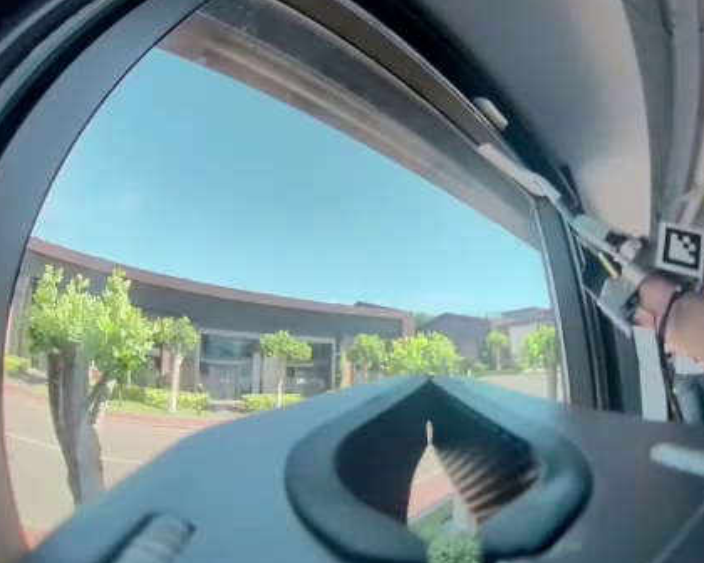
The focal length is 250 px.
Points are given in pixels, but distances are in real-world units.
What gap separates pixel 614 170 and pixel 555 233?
317 millimetres

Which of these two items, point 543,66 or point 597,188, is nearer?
point 543,66

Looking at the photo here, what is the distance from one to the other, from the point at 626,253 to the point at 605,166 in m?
0.52

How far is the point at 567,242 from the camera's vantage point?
450mm

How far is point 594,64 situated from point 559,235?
38.8cm

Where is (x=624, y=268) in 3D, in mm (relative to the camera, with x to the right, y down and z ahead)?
(321, -8, 194)

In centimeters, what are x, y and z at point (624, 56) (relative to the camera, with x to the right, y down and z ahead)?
(44.4, -40.0, 17.2)

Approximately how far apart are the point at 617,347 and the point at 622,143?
517 millimetres

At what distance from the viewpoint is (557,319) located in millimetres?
454

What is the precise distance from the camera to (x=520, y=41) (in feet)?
0.80

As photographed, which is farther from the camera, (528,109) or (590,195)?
(590,195)

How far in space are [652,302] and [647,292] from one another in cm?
1.3

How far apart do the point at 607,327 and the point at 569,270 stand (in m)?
0.16

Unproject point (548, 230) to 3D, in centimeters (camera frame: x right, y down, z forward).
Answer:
(47.7, -12.2, 49.1)

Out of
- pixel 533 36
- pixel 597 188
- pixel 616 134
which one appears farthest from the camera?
pixel 597 188

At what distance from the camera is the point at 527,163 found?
1.123ft

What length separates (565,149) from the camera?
1.408 ft

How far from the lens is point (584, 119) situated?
0.33 meters

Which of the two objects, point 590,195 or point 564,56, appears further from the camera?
point 590,195

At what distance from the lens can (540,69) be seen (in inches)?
10.84

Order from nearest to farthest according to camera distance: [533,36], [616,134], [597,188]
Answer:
[533,36] < [616,134] < [597,188]

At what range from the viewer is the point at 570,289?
433mm

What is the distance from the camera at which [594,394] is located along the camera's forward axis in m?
0.36
